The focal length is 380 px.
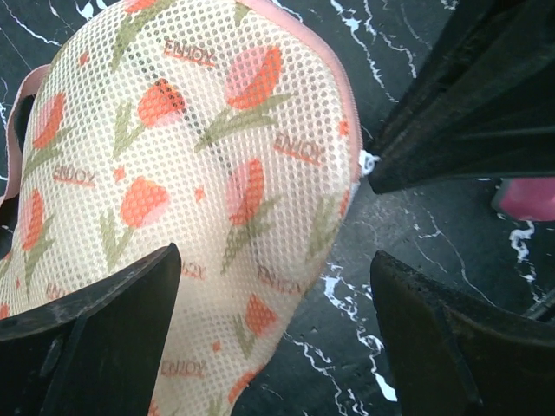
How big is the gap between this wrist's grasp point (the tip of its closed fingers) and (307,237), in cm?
1.8

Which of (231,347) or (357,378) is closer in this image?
(231,347)

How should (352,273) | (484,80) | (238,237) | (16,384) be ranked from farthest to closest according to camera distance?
(352,273) → (238,237) → (484,80) → (16,384)

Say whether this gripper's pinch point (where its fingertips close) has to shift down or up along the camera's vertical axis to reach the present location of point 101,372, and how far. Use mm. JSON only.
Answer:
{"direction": "down", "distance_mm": 17}

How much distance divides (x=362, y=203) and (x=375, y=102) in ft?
0.227

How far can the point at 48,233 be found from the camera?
6.53 inches

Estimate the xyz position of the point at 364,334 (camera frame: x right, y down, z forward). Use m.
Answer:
(0.060, 0.087, 0.256)

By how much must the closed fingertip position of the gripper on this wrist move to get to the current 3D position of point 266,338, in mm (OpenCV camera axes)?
(-3, 35, 9)

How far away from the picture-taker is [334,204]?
13.7 cm

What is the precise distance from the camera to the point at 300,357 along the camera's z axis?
0.250 m

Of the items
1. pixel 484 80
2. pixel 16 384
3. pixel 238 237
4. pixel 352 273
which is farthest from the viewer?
pixel 352 273

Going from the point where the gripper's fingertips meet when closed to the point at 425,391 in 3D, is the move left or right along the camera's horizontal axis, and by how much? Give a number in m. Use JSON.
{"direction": "right", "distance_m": 0.038}

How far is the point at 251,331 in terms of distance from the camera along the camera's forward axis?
0.526 ft

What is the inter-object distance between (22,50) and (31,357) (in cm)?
23.5

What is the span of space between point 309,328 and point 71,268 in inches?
5.99

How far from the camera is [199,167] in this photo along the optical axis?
0.161 metres

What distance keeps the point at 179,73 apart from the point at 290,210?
75 mm

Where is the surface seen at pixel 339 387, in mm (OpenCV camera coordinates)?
(42, 123, 254)

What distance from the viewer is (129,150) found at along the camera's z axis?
16.1 cm

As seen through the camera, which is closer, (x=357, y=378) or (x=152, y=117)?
(x=152, y=117)

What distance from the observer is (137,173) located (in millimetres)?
162

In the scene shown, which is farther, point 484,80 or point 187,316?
point 187,316

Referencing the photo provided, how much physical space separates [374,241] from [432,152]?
138mm

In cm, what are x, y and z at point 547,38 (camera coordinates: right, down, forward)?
(6.2, -3.9, 8.6)

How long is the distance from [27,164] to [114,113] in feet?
0.183

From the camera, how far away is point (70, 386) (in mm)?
72

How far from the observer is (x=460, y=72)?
115 mm
